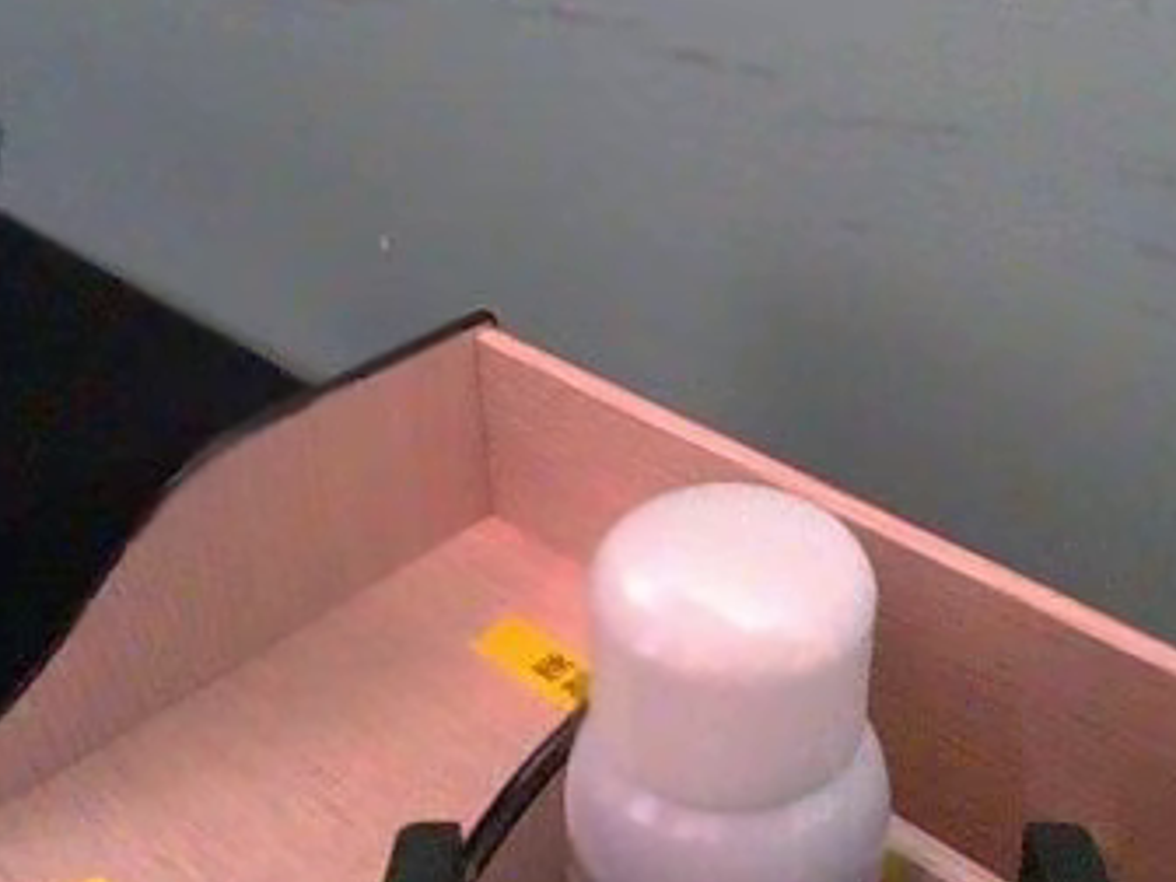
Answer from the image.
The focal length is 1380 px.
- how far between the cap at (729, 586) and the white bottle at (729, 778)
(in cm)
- 2.4cm
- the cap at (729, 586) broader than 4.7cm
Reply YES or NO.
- NO
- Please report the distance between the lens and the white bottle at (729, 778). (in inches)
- 6.4in
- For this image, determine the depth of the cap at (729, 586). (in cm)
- 15.9cm
